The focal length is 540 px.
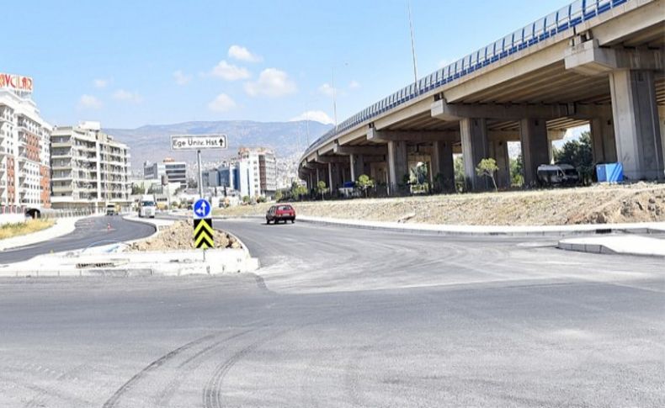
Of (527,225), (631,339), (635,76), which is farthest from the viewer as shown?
(635,76)

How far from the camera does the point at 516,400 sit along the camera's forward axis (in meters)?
4.52

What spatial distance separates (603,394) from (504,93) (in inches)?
2016

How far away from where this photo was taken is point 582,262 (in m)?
13.7

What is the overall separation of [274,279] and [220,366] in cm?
743

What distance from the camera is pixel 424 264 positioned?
1508 centimetres

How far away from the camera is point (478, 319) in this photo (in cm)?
764

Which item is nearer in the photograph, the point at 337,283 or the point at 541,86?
the point at 337,283

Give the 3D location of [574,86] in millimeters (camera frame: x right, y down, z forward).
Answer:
(22424, -10919, 50219)

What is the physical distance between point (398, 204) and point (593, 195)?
74.2ft

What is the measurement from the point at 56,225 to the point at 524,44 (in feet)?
185

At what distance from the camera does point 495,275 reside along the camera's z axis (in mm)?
12102

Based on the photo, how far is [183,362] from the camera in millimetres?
5969

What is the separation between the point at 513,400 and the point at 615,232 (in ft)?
67.6

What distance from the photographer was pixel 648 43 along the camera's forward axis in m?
36.2

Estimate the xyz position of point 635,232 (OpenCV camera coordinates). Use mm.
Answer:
(12074, 1142, 21625)

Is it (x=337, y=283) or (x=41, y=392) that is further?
(x=337, y=283)

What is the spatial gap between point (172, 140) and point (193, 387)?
13.6 m

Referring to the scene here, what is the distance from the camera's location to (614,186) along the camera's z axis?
33.2 meters

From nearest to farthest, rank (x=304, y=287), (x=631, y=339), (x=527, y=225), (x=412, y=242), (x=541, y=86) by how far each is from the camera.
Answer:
1. (x=631, y=339)
2. (x=304, y=287)
3. (x=412, y=242)
4. (x=527, y=225)
5. (x=541, y=86)

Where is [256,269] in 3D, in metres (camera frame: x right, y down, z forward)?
(-2.21, 1.91, 15.73)

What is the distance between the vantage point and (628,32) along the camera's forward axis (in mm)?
33094

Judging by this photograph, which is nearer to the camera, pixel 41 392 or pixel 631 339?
pixel 41 392
